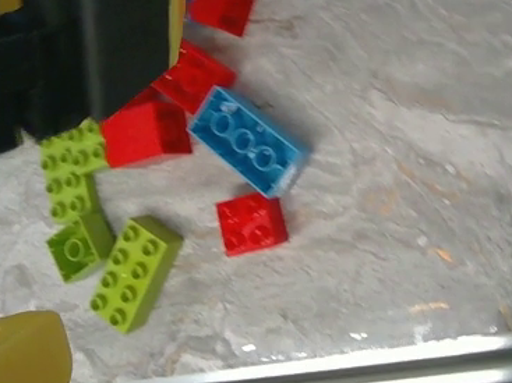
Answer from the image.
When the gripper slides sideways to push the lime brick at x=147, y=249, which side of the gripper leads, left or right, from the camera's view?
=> Left.
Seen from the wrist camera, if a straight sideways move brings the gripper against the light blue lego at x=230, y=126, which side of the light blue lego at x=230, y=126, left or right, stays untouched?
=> Left.
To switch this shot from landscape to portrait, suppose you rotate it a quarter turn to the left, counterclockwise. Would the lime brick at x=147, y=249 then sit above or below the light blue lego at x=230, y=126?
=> Below.
